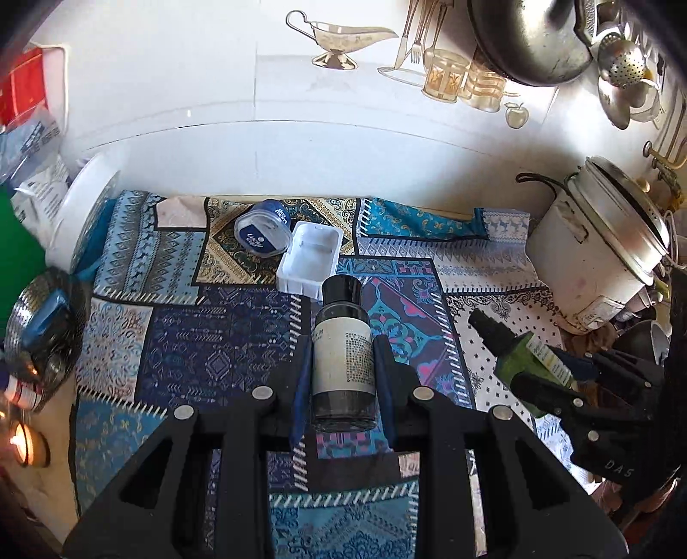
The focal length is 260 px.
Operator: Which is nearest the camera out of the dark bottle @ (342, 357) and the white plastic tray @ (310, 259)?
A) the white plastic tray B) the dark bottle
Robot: B
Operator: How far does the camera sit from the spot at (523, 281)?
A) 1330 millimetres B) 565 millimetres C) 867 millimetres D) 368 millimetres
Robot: D
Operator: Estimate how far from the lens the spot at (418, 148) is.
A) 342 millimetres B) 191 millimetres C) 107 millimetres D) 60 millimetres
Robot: A
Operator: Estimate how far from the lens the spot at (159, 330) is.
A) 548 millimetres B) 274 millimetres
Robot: B
